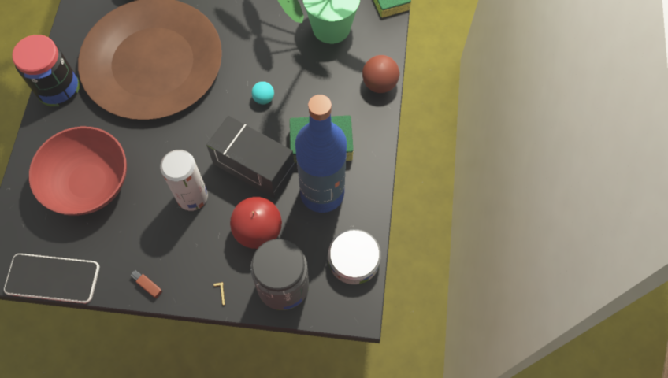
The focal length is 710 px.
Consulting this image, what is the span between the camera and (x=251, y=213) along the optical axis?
3.675ft

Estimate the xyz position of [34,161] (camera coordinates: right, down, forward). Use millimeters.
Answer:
(-498, -46, 1181)

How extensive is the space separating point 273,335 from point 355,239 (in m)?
0.902

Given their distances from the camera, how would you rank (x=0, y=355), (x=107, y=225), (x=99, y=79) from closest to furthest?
(x=107, y=225) < (x=99, y=79) < (x=0, y=355)

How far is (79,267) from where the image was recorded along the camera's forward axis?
1.156m

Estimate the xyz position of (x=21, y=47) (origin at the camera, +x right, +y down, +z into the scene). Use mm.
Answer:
(-522, -236, 1188)

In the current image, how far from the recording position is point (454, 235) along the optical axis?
201.6 cm

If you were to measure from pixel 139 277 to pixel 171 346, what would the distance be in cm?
86.8

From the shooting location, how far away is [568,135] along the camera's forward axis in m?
0.970

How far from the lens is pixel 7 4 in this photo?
2.394 metres

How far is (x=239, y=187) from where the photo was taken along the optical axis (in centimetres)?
122.1

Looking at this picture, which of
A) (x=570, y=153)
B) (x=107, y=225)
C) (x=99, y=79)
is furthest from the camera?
(x=99, y=79)

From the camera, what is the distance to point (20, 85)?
2272 mm

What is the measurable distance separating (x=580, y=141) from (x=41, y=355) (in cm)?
160.5

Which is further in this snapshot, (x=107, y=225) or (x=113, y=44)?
(x=113, y=44)

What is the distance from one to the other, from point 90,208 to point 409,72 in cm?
134.7

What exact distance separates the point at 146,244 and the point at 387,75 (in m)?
0.501

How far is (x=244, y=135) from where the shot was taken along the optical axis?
1.174 meters

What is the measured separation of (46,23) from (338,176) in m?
1.686

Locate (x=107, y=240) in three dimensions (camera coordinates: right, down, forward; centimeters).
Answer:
(-37.7, 8.6, 118.3)

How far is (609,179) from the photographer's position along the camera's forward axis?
78.9 centimetres

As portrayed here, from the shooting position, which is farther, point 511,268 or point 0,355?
point 0,355
